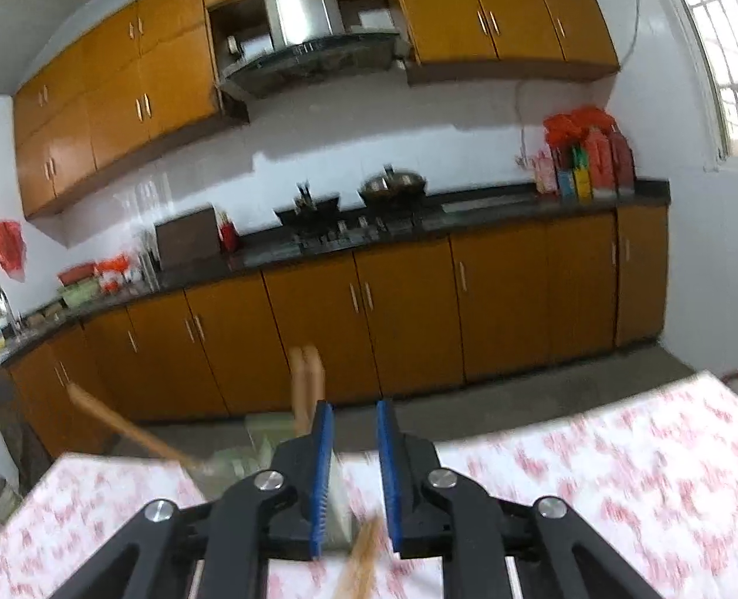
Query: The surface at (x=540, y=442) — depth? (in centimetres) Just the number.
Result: 40
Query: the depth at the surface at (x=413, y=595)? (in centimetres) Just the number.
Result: 24
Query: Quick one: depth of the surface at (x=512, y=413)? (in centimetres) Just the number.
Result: 136
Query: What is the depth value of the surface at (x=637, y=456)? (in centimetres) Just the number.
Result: 32
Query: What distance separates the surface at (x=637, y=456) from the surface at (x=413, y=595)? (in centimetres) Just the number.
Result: 31
